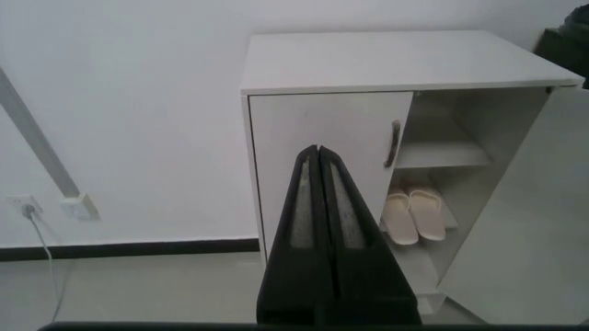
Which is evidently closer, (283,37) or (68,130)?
(283,37)

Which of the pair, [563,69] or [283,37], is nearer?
[563,69]

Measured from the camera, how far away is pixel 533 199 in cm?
52.5

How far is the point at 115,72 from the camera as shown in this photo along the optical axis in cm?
61.7

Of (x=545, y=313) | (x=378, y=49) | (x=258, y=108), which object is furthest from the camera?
(x=545, y=313)

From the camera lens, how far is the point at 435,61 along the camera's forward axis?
1.495 ft

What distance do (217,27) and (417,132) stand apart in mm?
464

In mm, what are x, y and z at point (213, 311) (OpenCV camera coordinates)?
(-230, 411, 872)

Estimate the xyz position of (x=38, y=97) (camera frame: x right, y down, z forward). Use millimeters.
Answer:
(-541, -152, 640)

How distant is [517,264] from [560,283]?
2.66 inches

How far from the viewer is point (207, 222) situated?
916mm

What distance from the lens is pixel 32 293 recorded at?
90.9 centimetres

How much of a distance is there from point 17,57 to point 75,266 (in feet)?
2.199

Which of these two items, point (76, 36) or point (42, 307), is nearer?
point (76, 36)

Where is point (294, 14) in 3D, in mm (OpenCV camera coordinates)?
(2, -292, 571)

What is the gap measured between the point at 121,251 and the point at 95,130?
45.4 cm

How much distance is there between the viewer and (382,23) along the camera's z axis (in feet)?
1.939

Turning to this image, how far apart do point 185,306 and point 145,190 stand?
14.08 inches

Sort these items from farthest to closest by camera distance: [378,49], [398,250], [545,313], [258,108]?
1. [398,250]
2. [545,313]
3. [378,49]
4. [258,108]

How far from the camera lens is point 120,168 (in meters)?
0.769

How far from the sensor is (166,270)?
3.135 feet

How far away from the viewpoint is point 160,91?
647 millimetres

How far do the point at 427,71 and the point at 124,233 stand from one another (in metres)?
0.928
